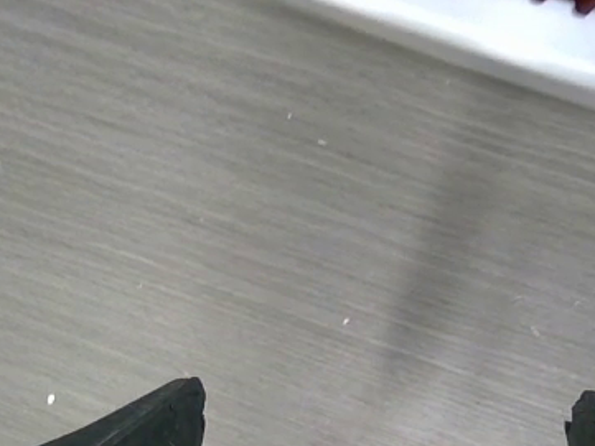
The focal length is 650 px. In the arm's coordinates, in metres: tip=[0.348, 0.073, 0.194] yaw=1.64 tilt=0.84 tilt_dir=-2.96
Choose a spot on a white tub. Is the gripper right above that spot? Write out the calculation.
White tub: pixel (551, 50)
Spot straight below the gripper: (436, 344)
Error right in the picture ~ 0.040 m
Error up in the picture ~ 0.087 m
Picture right, in the arm's axes = (cos(yaw), sin(yaw)) = (cos(1.64), sin(1.64)) = (-0.069, 0.998)
Picture up, in the arm's axes = (-sin(yaw), cos(yaw)) = (-0.998, -0.069)
Move = error right * picture right + error up * picture up = 0.040 * (-0.069, 0.998) + 0.087 * (-0.998, -0.069) = (-0.090, 0.034) m
Target = tip + move = (0.348, 0.073) + (-0.090, 0.034) = (0.258, 0.107) m
Distance to move = sqrt((-0.090)**2 + 0.034**2) = 0.096 m
Lined up (within 0.02 m)? 0.096 >= 0.02, so no
